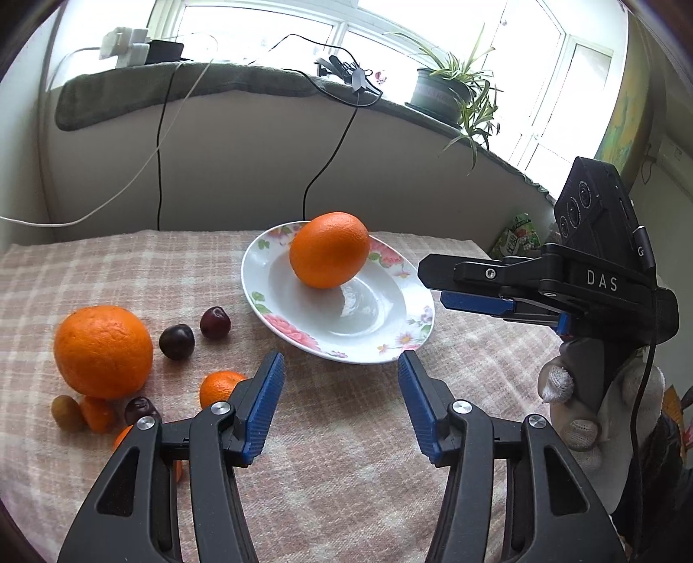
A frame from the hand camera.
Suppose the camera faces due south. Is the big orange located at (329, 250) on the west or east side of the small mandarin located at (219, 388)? west
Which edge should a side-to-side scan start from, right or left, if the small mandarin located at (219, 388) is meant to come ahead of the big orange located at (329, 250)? left
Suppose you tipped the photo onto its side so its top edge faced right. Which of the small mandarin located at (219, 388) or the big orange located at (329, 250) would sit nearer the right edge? the big orange
